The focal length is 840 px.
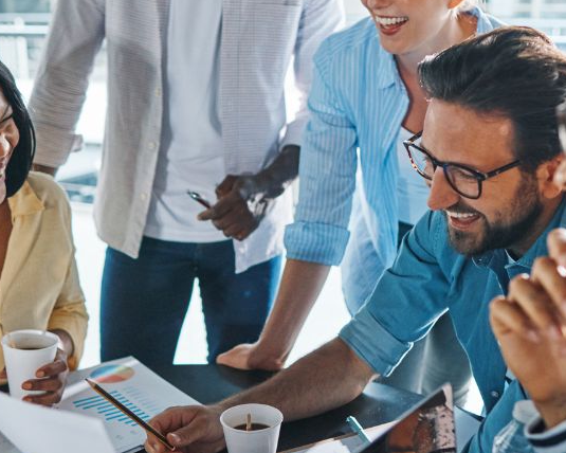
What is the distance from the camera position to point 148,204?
220 cm

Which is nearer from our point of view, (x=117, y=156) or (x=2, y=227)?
(x=2, y=227)

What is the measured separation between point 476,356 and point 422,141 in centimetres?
41

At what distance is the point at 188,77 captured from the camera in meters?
2.22

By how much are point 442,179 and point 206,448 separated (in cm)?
57

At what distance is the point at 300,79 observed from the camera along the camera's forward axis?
2.33 meters

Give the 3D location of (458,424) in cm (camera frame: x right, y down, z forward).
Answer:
(29, 33, 138)

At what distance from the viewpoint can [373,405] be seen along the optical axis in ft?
4.76

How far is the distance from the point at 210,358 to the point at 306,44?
0.89m

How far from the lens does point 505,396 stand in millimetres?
1219

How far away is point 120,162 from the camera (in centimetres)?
224

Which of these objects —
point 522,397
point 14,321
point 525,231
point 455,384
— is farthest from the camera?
point 455,384

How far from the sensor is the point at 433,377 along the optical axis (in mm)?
2115

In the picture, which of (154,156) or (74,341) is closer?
(74,341)

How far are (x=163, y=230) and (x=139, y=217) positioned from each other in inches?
2.8

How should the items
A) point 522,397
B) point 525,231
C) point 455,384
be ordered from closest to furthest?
point 522,397, point 525,231, point 455,384

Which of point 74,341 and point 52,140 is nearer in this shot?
point 74,341

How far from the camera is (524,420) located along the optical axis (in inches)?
38.7

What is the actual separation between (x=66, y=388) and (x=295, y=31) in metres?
1.17

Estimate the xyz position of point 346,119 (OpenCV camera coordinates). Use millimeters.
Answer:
(152, -256, 2012)

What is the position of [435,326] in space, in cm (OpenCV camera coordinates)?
(38, 25, 207)

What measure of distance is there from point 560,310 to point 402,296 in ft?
2.16

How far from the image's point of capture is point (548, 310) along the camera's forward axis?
3.02 feet
